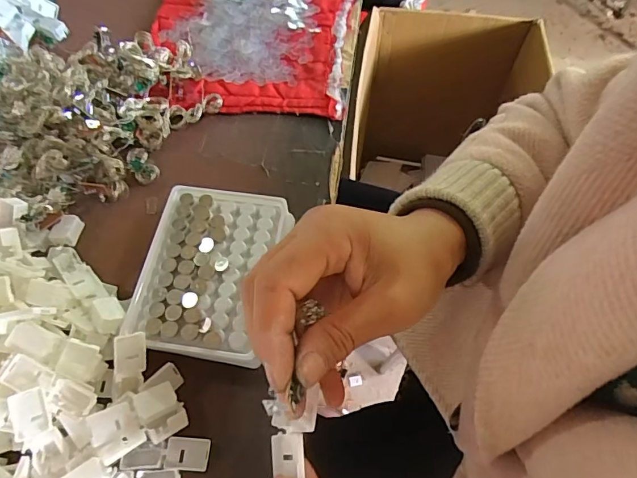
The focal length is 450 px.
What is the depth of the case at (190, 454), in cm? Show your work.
Opposite edges: (165, 453), (209, 453)
Real span ≈ 3.0 cm
Apparent span = 209 - 165 = 44 px
Depth = focal length * real span / apparent span = 450 * 3.0 / 44 = 30.7 cm
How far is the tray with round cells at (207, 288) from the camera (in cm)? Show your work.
Opposite edges: (228, 191), (187, 356)
Real span ≈ 13.1 cm
Apparent span = sqrt((228 - 187)^2 + (356 - 191)^2) = 170 px
Depth = focal length * real span / apparent span = 450 * 13.1 / 170 = 34.7 cm
